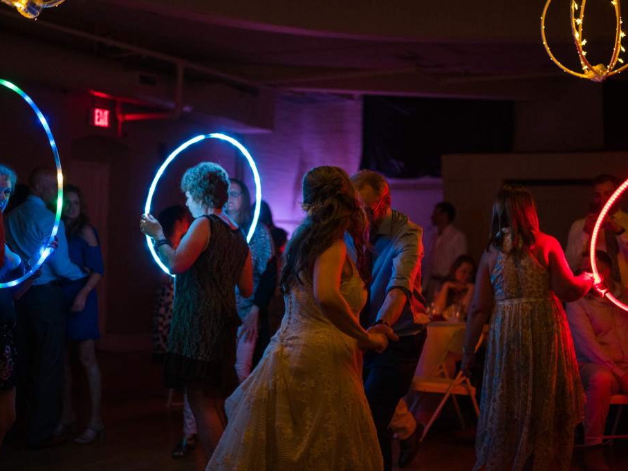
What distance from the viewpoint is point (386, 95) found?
9640mm

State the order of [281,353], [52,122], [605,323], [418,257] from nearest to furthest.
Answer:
[281,353]
[418,257]
[605,323]
[52,122]

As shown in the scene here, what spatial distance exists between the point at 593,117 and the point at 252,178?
4882mm

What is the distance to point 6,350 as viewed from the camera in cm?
348

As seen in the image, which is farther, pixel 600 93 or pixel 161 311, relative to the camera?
pixel 600 93

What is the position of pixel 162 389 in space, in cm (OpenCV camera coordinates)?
(-142, 144, 666)

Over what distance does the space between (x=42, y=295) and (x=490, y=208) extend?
5.47 m

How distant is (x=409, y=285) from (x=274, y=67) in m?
6.67

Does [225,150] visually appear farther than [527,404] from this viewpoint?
Yes

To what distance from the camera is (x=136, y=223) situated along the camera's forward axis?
8934mm

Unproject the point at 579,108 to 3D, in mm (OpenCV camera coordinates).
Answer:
(3528, -1679, 9334)

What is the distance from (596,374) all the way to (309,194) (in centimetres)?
291

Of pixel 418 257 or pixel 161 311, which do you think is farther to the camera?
pixel 161 311

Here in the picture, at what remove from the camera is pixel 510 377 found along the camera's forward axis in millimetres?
3669

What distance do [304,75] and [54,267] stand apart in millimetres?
5215

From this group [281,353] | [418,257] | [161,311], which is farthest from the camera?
[161,311]

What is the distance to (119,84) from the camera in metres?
7.58

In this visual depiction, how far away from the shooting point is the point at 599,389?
4.61 meters

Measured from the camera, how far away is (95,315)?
4.99 m

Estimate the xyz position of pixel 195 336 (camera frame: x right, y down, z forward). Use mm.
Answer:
(-602, 512, 3608)

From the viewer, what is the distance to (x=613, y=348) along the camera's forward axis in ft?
15.9

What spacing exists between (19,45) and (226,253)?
158 inches

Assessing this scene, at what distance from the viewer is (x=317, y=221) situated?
2647 mm
